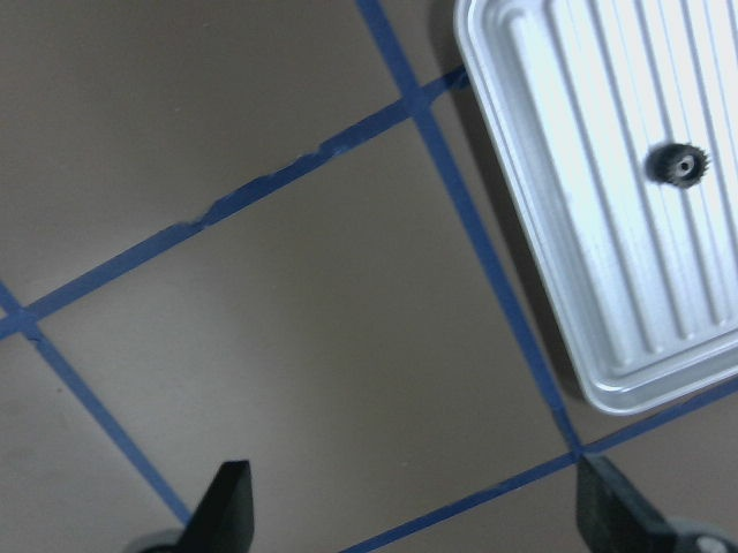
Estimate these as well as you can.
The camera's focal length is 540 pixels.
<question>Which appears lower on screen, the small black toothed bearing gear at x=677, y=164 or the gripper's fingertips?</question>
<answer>The gripper's fingertips.</answer>
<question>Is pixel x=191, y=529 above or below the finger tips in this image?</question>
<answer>Below.</answer>
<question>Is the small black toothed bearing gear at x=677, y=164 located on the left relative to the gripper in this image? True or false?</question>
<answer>False.</answer>
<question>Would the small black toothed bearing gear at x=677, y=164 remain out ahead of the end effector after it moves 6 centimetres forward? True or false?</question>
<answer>True.</answer>
